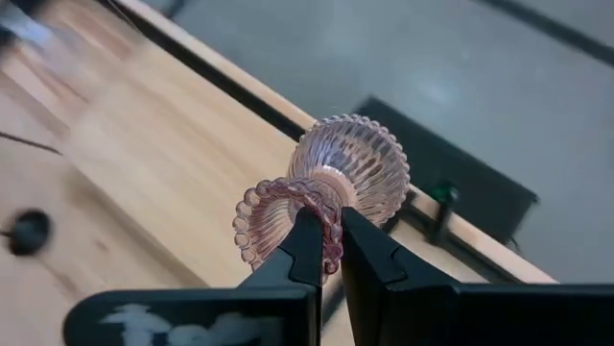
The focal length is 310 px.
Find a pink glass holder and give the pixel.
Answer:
(331,187)

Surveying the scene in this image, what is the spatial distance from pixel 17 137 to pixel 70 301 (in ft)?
0.894

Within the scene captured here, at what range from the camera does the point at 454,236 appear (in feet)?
1.208

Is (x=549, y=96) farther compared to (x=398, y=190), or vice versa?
(x=549, y=96)

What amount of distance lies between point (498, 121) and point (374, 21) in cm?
69.4

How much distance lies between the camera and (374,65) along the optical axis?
138.0 cm

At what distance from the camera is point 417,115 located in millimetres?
1301

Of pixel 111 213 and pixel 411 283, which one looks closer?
pixel 411 283

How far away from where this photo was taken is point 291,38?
1461 mm

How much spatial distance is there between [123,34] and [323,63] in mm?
1020

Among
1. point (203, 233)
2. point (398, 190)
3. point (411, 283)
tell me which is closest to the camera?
point (411, 283)

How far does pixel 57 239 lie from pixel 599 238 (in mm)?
1574

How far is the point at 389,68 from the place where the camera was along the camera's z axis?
53.89 inches

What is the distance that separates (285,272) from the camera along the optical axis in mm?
64

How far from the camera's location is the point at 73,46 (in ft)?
1.676

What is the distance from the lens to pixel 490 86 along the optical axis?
129.5 cm

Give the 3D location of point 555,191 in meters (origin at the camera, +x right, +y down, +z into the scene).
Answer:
(0.953, 0.073, 1.167)

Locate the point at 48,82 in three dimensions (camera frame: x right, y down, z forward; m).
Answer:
(-0.414, -0.146, 0.501)
